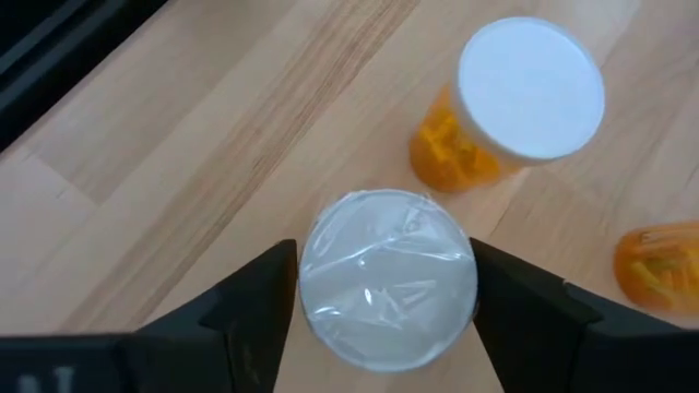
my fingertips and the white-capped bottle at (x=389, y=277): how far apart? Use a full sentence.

From the fingertips, the distance to the white-capped bottle at (x=389, y=277) comes to 18 millimetres.

